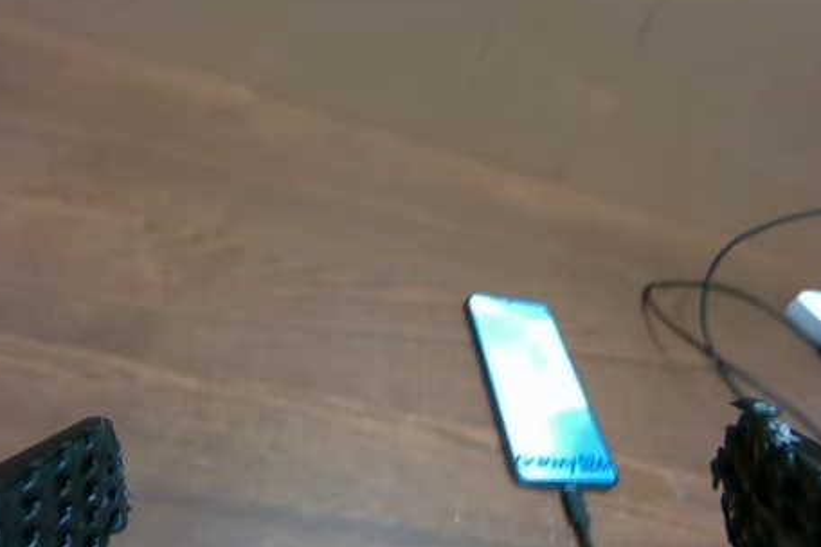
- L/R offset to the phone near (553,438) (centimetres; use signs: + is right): 9.7
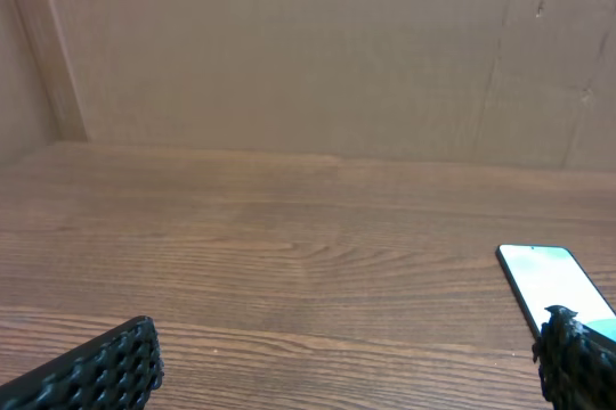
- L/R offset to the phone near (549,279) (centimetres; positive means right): 20.4
